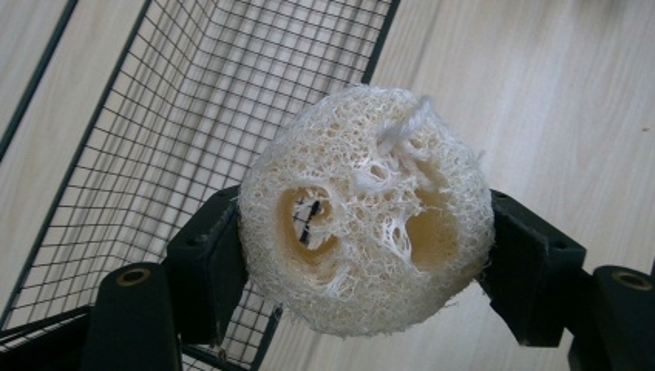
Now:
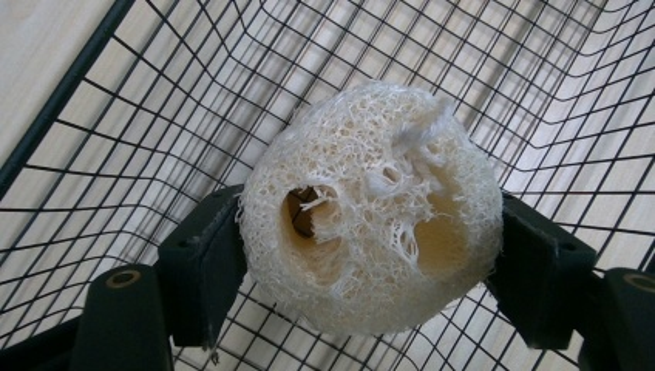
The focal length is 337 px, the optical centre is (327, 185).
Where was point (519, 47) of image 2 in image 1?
[348, 36]
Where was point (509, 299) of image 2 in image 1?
on the gripper
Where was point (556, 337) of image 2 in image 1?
on the gripper
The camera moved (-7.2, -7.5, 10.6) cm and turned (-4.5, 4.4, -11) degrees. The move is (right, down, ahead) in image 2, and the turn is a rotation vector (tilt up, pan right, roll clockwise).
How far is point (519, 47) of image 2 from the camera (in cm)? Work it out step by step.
In image 1: (348, 36)
Lens distortion: small
With the camera's turn undone = (348, 36) rotated by (4.5, -4.4, 11) degrees = (354, 9)
Shift in x = 354 - 519 = -165 px
Pixels from centre = 354 - 327 = 27 px
Depth = (focal length * move right - pixels from centre * move ahead) / shift = (337 * (-7.2) - 27 * 10.6) / (-165) = (-2426.4 - 286.2) / (-165) = -2712.6 / (-165) = 16.4 cm
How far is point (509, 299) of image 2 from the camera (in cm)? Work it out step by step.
In image 1: it moves with the camera, so can't triangulate
Depth ≈ 7.9 cm
